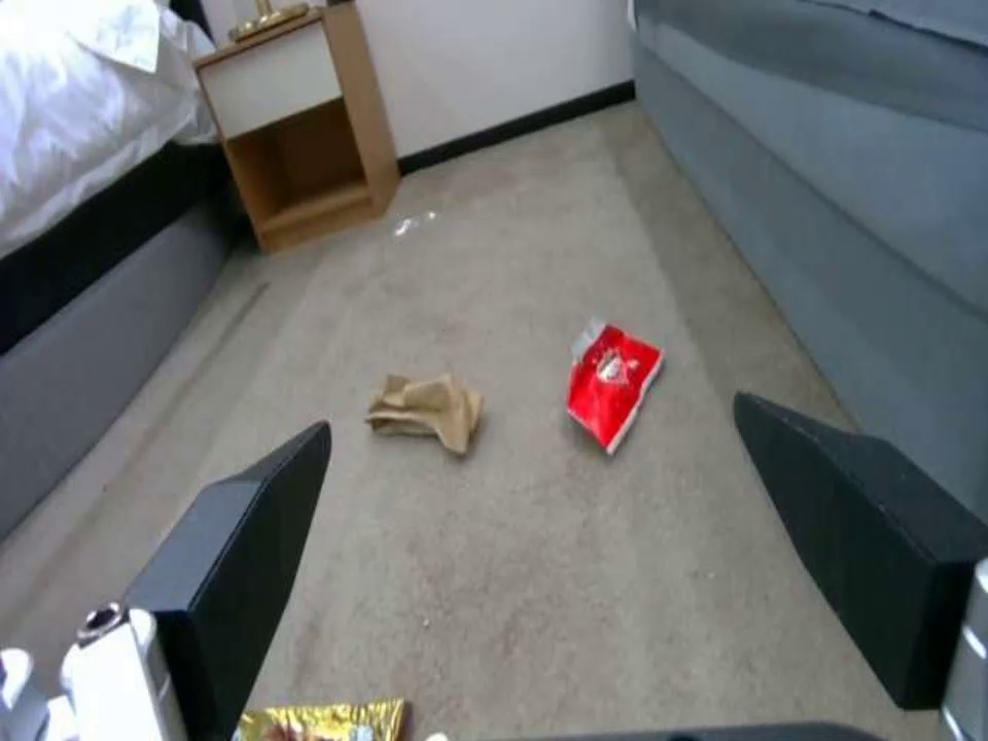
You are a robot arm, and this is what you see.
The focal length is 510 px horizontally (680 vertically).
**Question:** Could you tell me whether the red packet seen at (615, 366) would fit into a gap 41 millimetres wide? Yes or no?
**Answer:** No.

